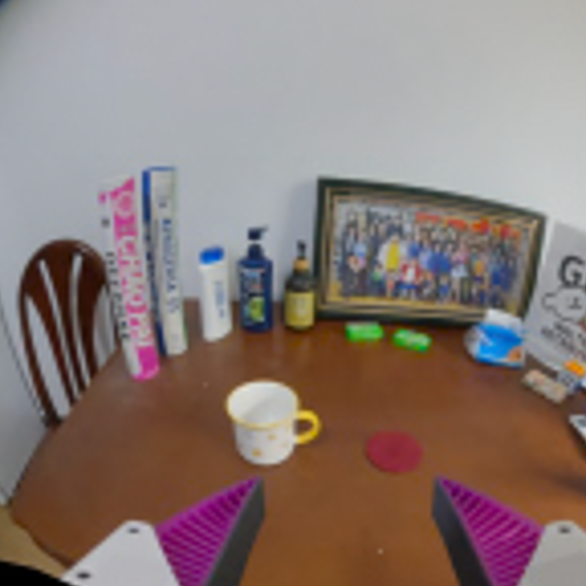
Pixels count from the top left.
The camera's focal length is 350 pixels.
Is the spot at <356, 368> in excess of 200 centimetres from the lens? Answer: No
Is the spot at <478, 274> in excess of 200 centimetres from the lens? Answer: No
Is the spot at <388, 63> in excess of 50 centimetres from the lens? Answer: Yes
Is the spot at <299, 461> in excess of 30 centimetres from the lens? Answer: Yes
Is the spot at <364, 425> in excess of 100 centimetres from the lens? Answer: No
Is the spot at <115, 474> in excess of 100 centimetres from the lens? Answer: No
Estimate depth: the spot at <522, 498>. Spell it out. Answer: Thirty-eight centimetres
